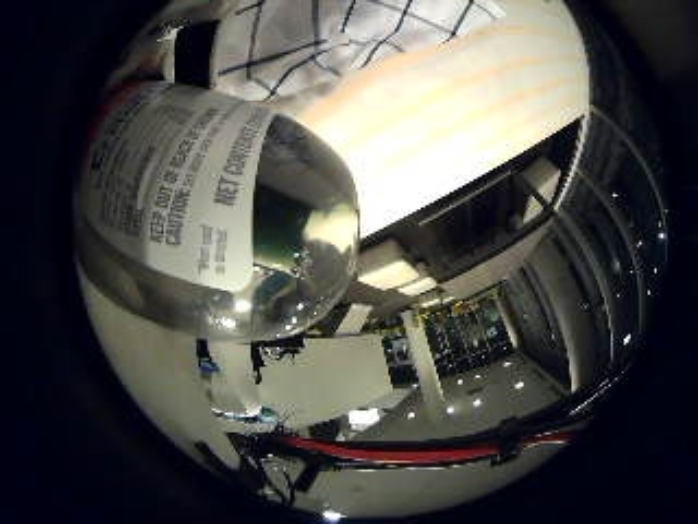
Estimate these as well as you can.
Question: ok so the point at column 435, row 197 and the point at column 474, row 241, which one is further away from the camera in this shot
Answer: point at column 474, row 241

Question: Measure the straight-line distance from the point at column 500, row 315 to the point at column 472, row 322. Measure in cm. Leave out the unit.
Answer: 96

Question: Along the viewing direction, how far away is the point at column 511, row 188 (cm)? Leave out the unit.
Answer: 140

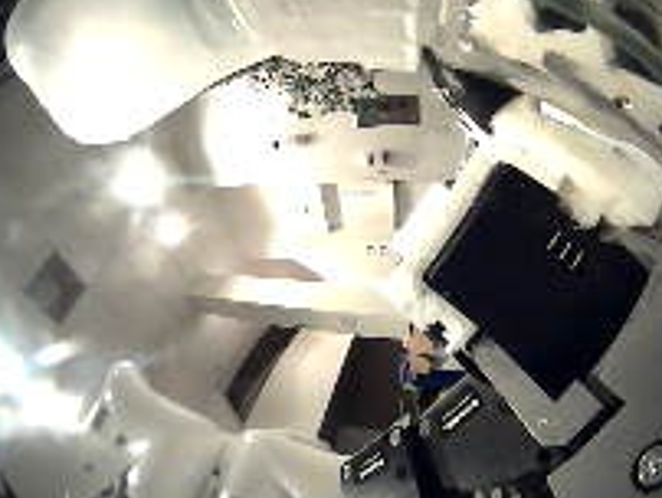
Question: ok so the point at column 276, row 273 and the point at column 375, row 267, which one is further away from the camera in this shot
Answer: point at column 276, row 273

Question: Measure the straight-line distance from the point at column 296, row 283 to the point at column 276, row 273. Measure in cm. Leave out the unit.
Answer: 123

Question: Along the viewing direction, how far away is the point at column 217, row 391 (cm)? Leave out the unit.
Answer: 387

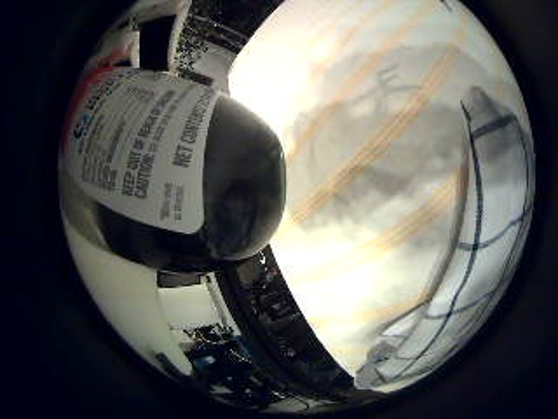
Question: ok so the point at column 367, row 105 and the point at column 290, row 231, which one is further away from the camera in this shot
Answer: point at column 290, row 231

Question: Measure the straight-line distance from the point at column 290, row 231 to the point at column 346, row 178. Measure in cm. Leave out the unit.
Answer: 9

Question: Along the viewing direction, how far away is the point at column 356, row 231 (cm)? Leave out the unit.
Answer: 10

